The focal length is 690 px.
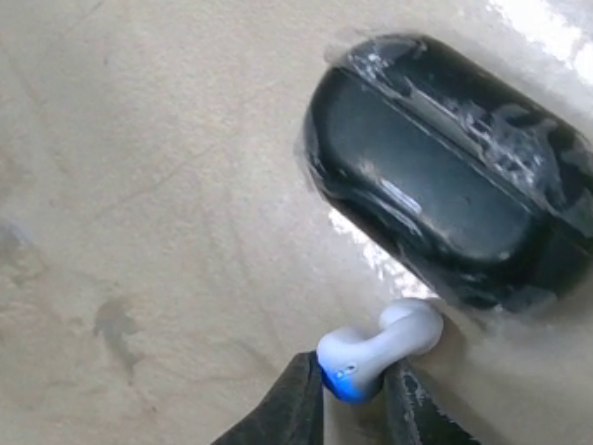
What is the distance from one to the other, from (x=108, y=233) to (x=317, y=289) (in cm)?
7.1

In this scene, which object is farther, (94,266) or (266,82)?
(94,266)

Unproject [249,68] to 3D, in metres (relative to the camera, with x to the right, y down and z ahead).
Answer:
(-0.012, -0.039, 0.180)

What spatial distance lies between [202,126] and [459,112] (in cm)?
8.4

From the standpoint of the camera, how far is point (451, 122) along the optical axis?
0.401 feet

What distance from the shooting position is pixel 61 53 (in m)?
0.22

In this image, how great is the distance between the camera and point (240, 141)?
0.588ft

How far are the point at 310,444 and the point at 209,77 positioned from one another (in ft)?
0.39

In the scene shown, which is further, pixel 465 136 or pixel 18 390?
pixel 18 390

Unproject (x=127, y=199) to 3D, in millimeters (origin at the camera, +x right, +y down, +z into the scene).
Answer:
(-47, -6, 199)

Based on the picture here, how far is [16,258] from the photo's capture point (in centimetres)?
22.2

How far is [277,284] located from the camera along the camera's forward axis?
0.17 metres

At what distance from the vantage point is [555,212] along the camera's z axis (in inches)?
4.41

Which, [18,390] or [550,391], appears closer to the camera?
[550,391]

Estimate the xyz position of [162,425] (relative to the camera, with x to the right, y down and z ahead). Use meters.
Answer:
(-0.036, 0.055, 0.184)

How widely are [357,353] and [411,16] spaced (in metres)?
0.08

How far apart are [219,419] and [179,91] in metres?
0.09

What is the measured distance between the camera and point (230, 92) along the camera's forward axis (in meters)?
0.18

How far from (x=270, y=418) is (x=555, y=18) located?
0.10 m

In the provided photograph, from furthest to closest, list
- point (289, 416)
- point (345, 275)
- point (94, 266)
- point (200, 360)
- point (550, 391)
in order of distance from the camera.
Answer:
point (94, 266), point (200, 360), point (345, 275), point (550, 391), point (289, 416)

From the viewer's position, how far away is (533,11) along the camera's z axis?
0.14 metres

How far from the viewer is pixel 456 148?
0.401 feet

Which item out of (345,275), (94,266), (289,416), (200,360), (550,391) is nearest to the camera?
(289,416)
